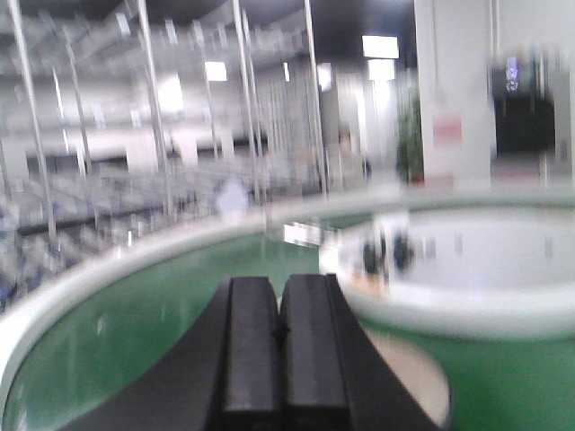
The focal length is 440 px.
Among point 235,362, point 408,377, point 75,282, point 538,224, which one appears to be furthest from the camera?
point 538,224

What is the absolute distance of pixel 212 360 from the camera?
3.26 inches

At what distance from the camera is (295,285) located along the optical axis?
10.9cm

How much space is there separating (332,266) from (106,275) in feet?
1.67

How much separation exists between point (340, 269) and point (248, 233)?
55.1cm

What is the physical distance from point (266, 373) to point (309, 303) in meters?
0.02

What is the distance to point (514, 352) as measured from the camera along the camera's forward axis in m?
0.51

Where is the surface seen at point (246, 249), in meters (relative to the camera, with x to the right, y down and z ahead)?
(-0.077, 0.130, 1.085)

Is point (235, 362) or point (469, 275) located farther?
point (469, 275)

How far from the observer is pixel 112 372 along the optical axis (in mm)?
552

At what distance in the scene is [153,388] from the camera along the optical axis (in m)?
0.07

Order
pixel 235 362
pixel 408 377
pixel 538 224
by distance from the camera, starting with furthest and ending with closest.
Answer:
pixel 538 224 → pixel 408 377 → pixel 235 362

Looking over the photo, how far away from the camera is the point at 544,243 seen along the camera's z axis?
100.3cm

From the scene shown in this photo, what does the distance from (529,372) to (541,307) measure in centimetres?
13.0

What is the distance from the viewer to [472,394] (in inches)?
17.30

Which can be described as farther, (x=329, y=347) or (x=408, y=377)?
(x=408, y=377)

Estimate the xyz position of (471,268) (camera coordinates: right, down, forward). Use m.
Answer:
(0.477, 0.178, 1.092)

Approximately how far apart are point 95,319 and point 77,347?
0.10 metres

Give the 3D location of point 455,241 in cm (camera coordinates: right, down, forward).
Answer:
(44.3, 11.1, 110.0)

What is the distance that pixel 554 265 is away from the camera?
978 millimetres

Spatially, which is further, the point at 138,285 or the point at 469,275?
the point at 469,275

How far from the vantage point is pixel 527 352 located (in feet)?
1.66

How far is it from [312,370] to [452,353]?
0.51 m
